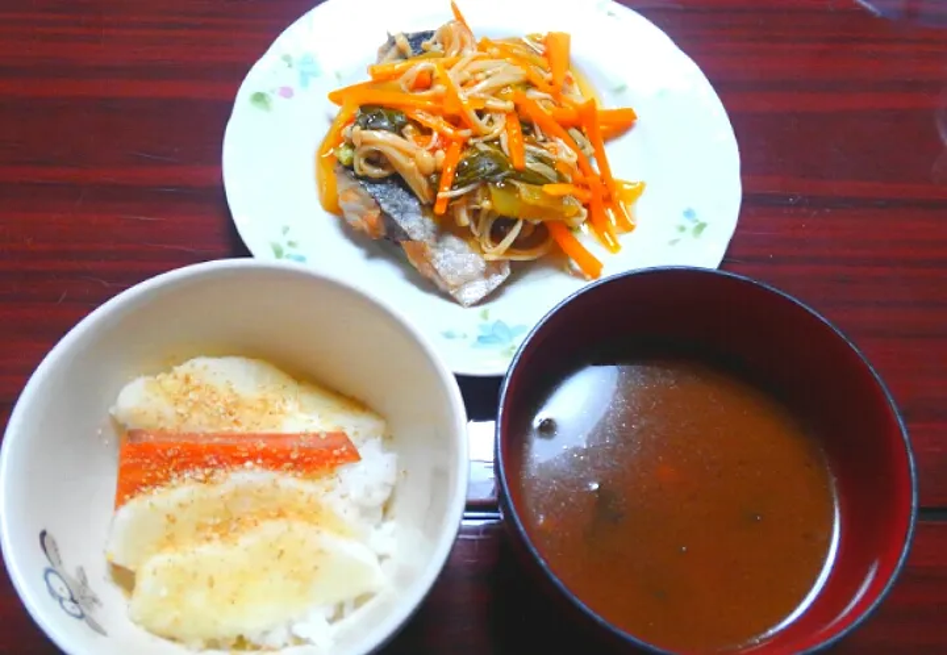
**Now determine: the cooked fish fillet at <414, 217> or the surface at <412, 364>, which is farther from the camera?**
the cooked fish fillet at <414, 217>

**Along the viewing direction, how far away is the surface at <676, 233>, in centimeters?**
about 46.0 cm

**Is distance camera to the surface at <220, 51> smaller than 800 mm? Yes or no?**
yes

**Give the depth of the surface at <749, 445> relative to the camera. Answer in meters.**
about 0.350 m

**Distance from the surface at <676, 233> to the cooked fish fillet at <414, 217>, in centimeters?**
about 9.2 cm

